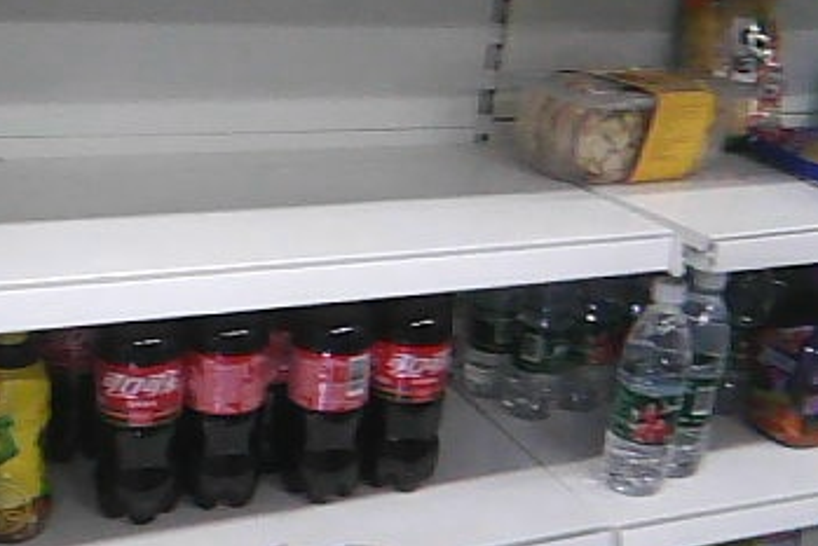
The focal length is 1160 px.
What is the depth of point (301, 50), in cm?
115.1
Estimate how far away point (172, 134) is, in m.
1.128
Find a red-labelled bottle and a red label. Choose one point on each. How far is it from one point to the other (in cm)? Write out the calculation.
Red-labelled bottle: at (411, 352), depth ≈ 107.0 cm
Red label: at (134, 394), depth ≈ 100.0 cm
Offset in the image plane ≈ 24.6 cm
Depth offset = 107.0 − 100.0 = 7.0 cm
Total distance = √(offset in the image plane² + depth offset²) = √(24.6² + 7.0²) = 25.6 cm
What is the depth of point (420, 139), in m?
1.232
